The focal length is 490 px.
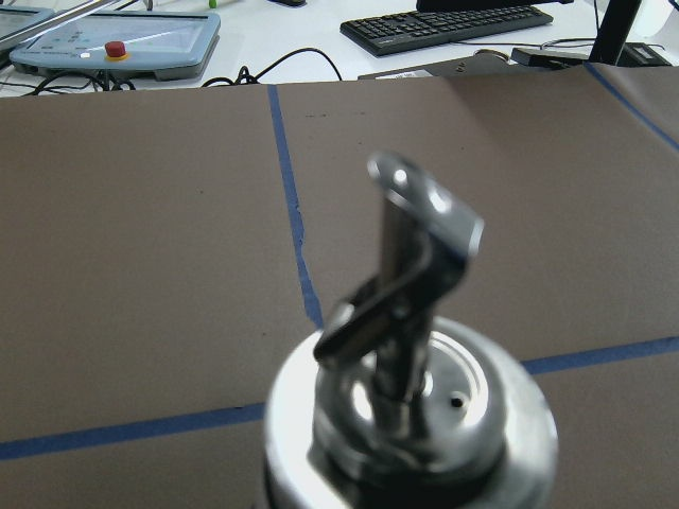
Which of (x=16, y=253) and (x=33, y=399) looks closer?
(x=33, y=399)

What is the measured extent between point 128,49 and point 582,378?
0.800 metres

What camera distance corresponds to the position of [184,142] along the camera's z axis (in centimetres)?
46.7

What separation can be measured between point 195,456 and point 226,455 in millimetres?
16

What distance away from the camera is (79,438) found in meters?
0.258

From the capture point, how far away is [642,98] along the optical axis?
58.3 centimetres

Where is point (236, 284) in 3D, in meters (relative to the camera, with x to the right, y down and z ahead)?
(-0.073, 0.022, 0.340)

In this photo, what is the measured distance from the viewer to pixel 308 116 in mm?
515

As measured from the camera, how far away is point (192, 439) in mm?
260

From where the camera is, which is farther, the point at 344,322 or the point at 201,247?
the point at 201,247

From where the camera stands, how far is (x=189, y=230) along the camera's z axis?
379mm

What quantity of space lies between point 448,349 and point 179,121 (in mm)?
407

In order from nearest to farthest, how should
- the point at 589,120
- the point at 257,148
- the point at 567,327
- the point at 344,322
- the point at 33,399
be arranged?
1. the point at 344,322
2. the point at 33,399
3. the point at 567,327
4. the point at 257,148
5. the point at 589,120

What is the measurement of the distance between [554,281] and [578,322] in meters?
0.038

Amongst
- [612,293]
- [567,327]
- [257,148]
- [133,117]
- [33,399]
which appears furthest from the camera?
[133,117]

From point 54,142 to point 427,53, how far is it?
2.212 feet

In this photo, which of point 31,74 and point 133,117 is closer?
point 133,117

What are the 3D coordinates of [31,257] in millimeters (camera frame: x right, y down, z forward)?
(-221, 3, 350)

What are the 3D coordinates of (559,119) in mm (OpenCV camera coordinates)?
(239, -146, 535)

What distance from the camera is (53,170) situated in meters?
0.426

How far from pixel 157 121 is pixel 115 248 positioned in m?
0.185

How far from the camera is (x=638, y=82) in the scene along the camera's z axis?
24.17 inches

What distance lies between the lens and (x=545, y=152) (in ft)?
1.590
